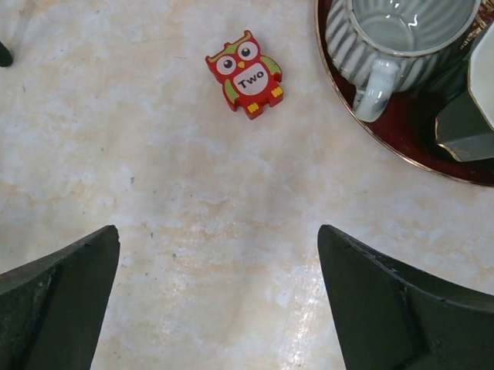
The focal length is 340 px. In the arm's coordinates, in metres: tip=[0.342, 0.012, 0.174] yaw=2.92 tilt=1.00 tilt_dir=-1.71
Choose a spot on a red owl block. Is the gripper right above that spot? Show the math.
Red owl block: at (246, 71)
Where the gripper would land: (243, 231)
Error right in the image ≈ 0.005 m
Error up in the image ≈ 0.143 m
Image right, in the arm's axes = (cos(yaw), sin(yaw)) = (cos(2.92), sin(2.92)) = (-0.976, 0.220)
Image up, in the arm's axes = (-sin(yaw), cos(yaw)) = (-0.220, -0.976)
Move = error right * image right + error up * image up = 0.005 * (-0.976, 0.220) + 0.143 * (-0.220, -0.976) = (-0.036, -0.138) m
Goal = tip + move = (0.342, 0.012) + (-0.036, -0.138) = (0.306, -0.126) m
Length of the move = sqrt((-0.036)^2 + (-0.138)^2) = 0.143 m
Lined up (within 0.02 m)? 0.143 >= 0.02, so no
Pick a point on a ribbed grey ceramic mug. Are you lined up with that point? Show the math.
Ribbed grey ceramic mug: at (396, 38)
Where the gripper would land: (243, 231)
Error right in the image ≈ 0.139 m
Error up in the image ≈ 0.171 m
Image right, in the arm's axes = (cos(yaw), sin(yaw)) = (cos(2.92), sin(2.92)) = (-0.976, 0.220)
Image up, in the arm's axes = (-sin(yaw), cos(yaw)) = (-0.220, -0.976)
Move = error right * image right + error up * image up = 0.139 * (-0.976, 0.220) + 0.171 * (-0.220, -0.976) = (-0.173, -0.136) m
Goal = tip + move = (0.342, 0.012) + (-0.173, -0.136) = (0.169, -0.124) m
Length of the move = sqrt((-0.173)^2 + (-0.136)^2) = 0.220 m
Lined up (within 0.02 m)? 0.220 >= 0.02, so no
